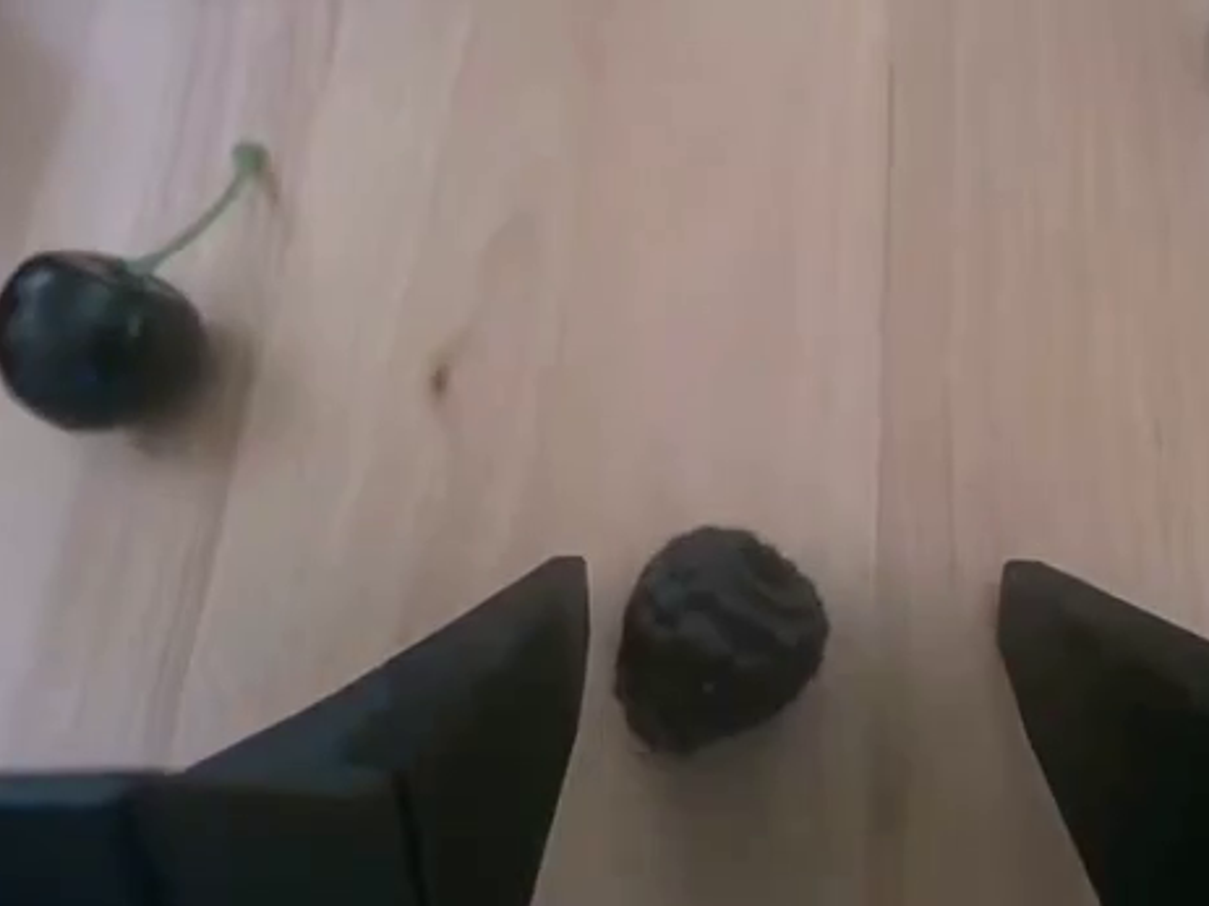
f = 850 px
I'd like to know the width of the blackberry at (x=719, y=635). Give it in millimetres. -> 27 mm
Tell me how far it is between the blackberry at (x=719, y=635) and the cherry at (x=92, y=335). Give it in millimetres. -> 91 mm
